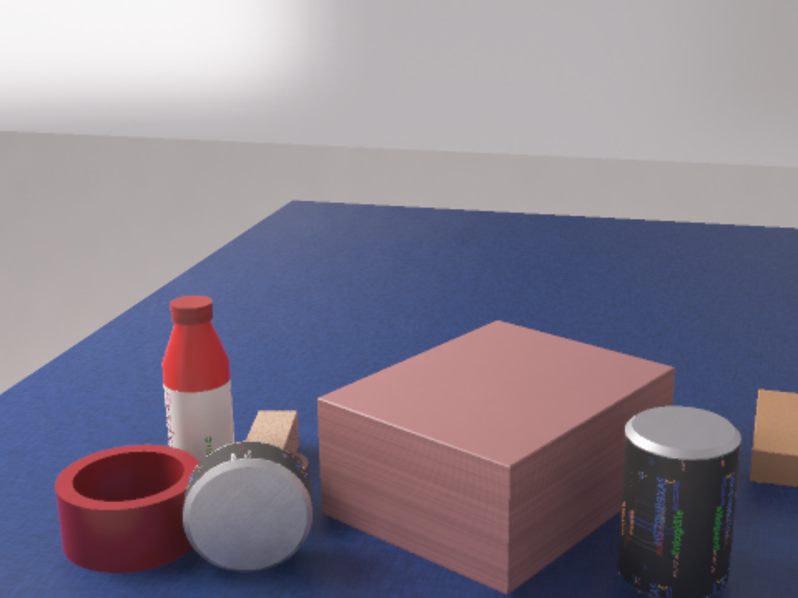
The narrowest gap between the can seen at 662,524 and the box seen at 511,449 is 3.5 cm.
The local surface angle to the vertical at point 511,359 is 90 degrees.
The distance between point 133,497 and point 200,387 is 10.0 cm.
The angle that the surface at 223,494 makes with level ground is 90 degrees.
